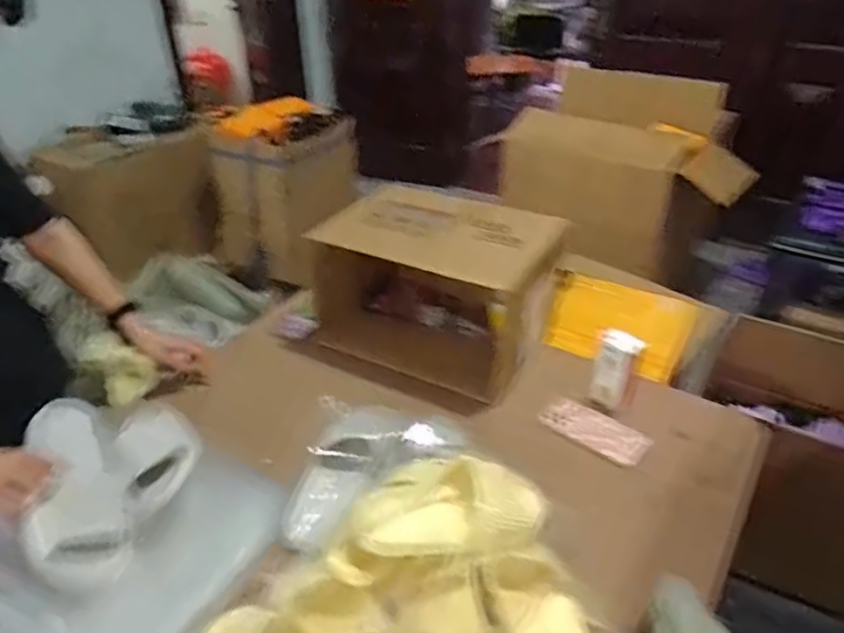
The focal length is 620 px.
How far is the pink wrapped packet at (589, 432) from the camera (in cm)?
102.1
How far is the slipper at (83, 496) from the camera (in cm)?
84.7
